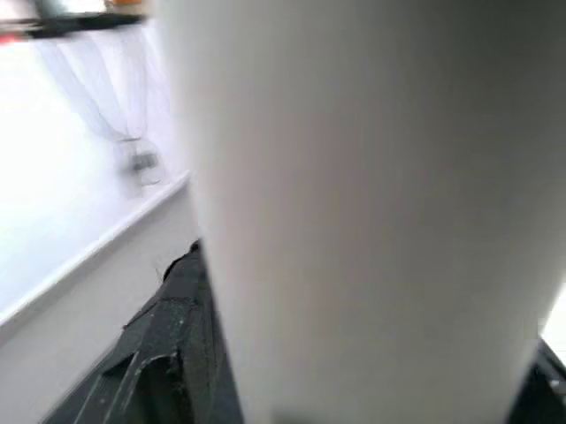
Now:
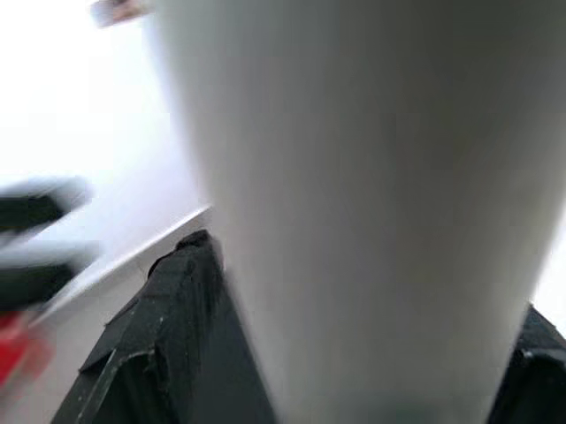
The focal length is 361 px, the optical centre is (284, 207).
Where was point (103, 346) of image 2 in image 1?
on the gripper
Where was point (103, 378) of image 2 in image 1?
on the gripper
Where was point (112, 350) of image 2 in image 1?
on the gripper
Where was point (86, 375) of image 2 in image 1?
on the gripper
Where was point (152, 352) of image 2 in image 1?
on the gripper
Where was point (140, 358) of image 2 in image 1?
on the gripper
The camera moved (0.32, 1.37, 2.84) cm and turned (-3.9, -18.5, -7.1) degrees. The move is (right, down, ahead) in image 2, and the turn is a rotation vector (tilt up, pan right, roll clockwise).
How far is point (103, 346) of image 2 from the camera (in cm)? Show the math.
Same point in image 1: it moves with the camera, so can't triangulate
Estimated depth: about 6.2 cm
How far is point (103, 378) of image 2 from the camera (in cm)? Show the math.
Same point in image 1: it moves with the camera, so can't triangulate
Estimated depth: about 5.8 cm
